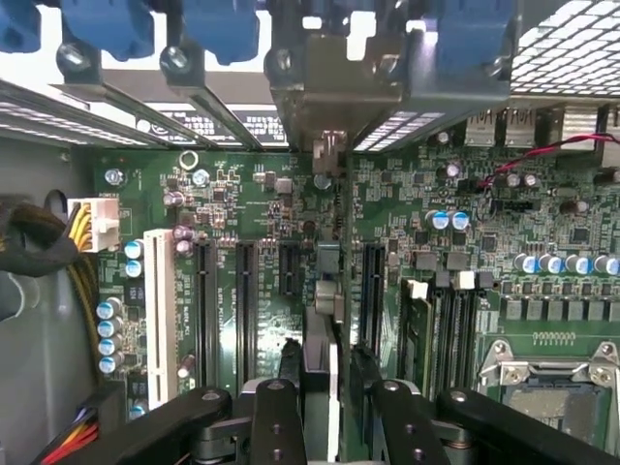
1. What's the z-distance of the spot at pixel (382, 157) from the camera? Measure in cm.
18.3 cm
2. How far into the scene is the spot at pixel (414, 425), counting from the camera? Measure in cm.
8.5 cm
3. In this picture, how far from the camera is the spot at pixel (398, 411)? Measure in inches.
3.6 in
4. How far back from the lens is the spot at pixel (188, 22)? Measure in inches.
2.5 in
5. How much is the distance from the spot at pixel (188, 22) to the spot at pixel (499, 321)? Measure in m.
0.191 m
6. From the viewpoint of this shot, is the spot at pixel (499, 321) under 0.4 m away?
yes
